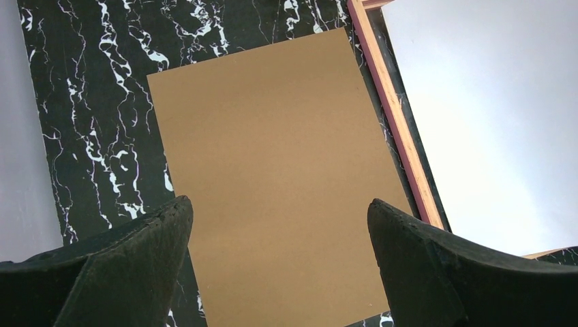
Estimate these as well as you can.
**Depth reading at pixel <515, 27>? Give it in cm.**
The depth of pixel <515, 27> is 47.1 centimetres.

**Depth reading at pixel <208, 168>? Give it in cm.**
The depth of pixel <208, 168> is 40.2 centimetres.

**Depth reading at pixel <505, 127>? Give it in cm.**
The depth of pixel <505, 127> is 44.0 centimetres.

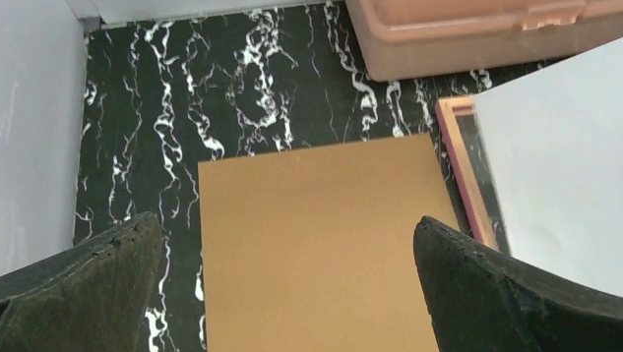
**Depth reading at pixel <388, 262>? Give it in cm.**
The depth of pixel <388, 262> is 49.2 centimetres.

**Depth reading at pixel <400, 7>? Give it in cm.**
The depth of pixel <400, 7> is 47.3 centimetres.

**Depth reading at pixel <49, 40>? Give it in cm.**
The depth of pixel <49, 40> is 54.1 centimetres.

